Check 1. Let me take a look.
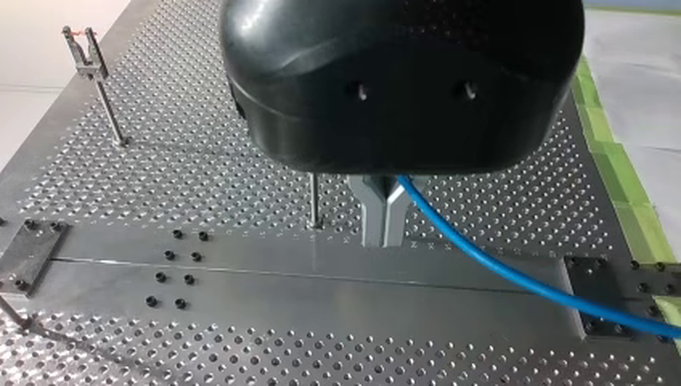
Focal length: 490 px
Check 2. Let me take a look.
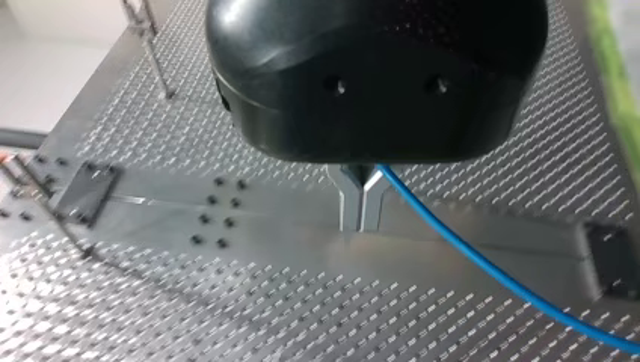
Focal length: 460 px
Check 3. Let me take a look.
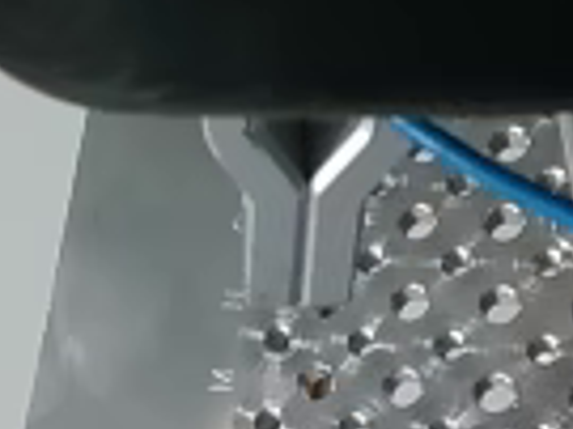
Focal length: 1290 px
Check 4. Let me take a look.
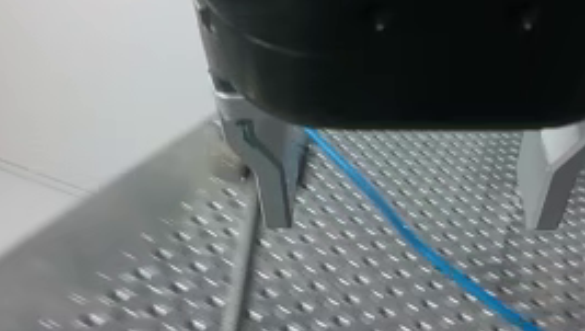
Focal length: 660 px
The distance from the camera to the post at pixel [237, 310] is 26.3 cm.
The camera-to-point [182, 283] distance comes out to 34.6 cm.
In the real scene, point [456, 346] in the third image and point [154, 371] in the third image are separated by 7.3 cm, point to point.
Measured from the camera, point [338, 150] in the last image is 51.4 cm away.
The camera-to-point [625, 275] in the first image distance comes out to 54.7 cm.
